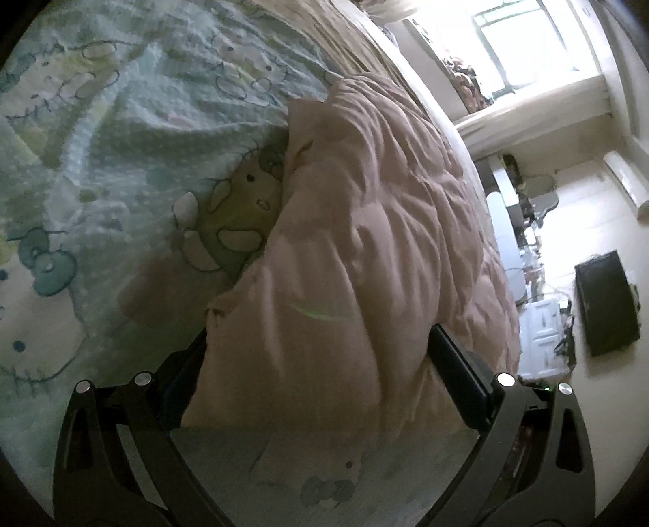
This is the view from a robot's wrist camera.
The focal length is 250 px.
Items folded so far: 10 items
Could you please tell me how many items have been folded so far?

So far, 10 items have been folded.

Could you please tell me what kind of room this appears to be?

A bedroom

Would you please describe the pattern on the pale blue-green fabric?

It is printed with cartoon characters, including a white one with a blue bow.

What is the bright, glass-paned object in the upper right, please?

A window

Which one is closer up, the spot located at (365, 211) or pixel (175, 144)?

The spot located at (365, 211).

